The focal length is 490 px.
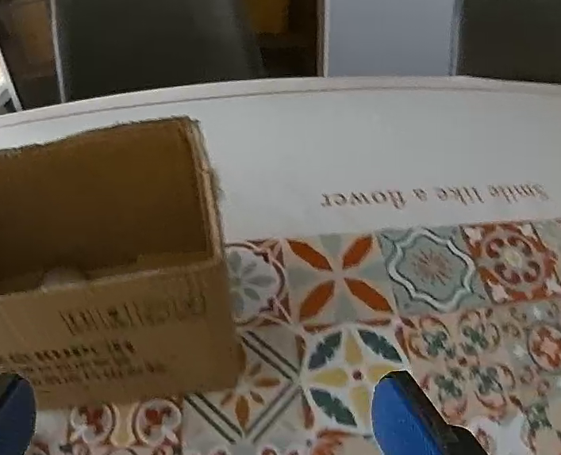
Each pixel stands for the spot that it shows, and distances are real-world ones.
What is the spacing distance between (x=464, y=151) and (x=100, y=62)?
0.69 metres

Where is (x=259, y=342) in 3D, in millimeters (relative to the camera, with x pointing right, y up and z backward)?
(-16, -94, -392)

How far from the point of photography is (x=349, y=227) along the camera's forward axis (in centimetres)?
48.0

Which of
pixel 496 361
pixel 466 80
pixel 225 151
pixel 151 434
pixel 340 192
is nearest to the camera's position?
pixel 151 434

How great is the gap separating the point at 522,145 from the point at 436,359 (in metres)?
0.35

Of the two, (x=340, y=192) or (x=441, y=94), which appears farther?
(x=441, y=94)

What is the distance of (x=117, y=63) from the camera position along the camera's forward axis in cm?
88.8

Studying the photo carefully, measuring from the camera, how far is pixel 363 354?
0.38 m

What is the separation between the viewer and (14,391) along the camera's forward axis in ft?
0.30

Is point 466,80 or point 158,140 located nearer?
point 158,140

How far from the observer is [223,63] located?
92.8 centimetres

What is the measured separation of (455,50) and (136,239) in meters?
0.56

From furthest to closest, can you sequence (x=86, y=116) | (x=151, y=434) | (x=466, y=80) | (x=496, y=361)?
(x=466, y=80)
(x=86, y=116)
(x=496, y=361)
(x=151, y=434)

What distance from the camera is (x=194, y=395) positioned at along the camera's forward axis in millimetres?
357

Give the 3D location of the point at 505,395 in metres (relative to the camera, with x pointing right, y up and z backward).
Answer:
(0.190, -0.133, -0.356)

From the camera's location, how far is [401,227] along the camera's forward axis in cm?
48.2

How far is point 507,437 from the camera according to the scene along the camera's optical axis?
0.33 m

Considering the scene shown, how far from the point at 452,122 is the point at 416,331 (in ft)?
1.09

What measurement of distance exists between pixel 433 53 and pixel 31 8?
105.1 cm

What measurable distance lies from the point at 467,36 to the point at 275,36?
2.322 feet

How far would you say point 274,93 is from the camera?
25.74 inches

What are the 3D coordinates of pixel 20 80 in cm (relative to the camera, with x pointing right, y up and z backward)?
(-71.3, 42.5, -118.6)

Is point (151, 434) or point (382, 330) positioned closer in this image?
point (151, 434)
